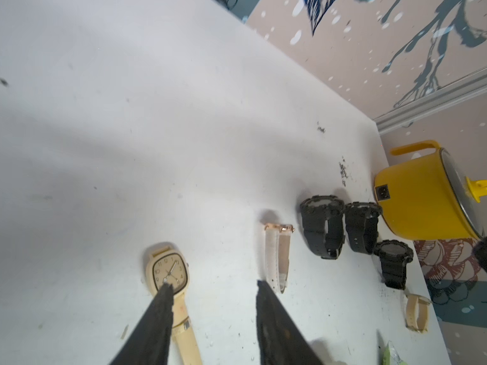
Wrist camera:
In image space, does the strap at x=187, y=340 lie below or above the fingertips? below
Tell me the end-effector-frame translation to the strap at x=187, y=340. 2.1 cm to the left, 9.8 cm down, 3.0 cm forward
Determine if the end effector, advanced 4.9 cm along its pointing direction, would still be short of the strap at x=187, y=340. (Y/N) N
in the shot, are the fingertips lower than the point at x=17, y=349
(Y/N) N
